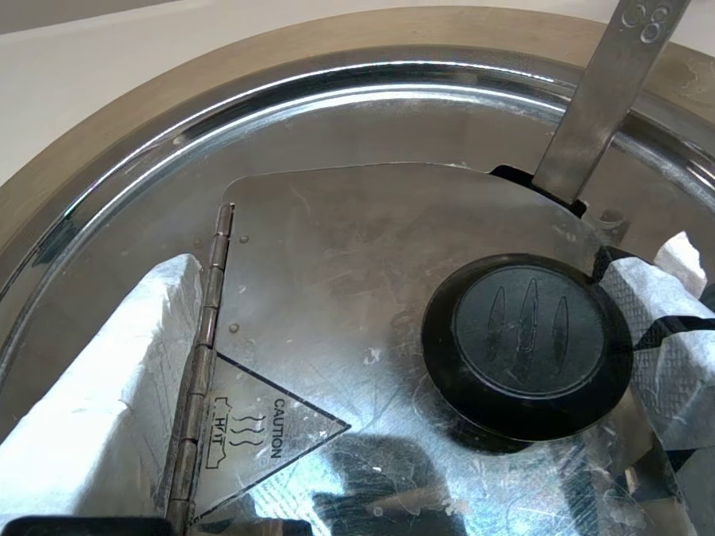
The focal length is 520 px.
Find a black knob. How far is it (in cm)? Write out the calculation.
Location: (527, 341)
Edges: (424, 347), (630, 347)
Size in pixels = 630 − 424 = 206 px
Physical size ≈ 4.1 cm
Depth = focal length × physical size / size in pixels = 520 × 4.1 / 206 = 10.3 cm
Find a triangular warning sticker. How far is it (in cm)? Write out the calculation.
Location: (268, 427)
Edges: (220, 505), (284, 389)
Size in pixels = √((284 − 220)² + (505 − 389)²) = 132 px
Physical size ≈ 2.8 cm
Depth = focal length × physical size / size in pixels = 520 × 2.8 / 132 = 11.0 cm
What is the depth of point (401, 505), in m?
0.107
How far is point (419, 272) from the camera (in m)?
0.133
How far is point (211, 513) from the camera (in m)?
0.109
